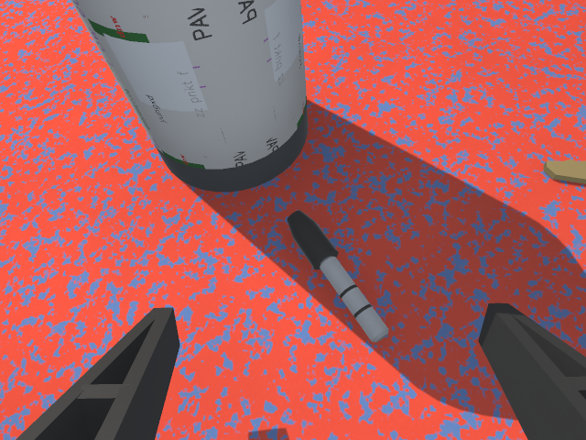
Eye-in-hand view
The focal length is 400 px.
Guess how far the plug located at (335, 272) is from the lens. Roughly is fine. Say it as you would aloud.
thirteen centimetres
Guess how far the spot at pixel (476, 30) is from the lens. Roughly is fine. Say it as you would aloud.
nineteen centimetres
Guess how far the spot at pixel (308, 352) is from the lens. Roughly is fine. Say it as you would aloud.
twelve centimetres
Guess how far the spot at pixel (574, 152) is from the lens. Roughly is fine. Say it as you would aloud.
fifteen centimetres
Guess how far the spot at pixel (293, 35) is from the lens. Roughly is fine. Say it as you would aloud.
twelve centimetres
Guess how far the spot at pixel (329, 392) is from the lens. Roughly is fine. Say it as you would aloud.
twelve centimetres
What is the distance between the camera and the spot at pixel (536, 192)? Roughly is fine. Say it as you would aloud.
fifteen centimetres
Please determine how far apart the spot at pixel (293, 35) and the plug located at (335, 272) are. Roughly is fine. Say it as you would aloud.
seven centimetres
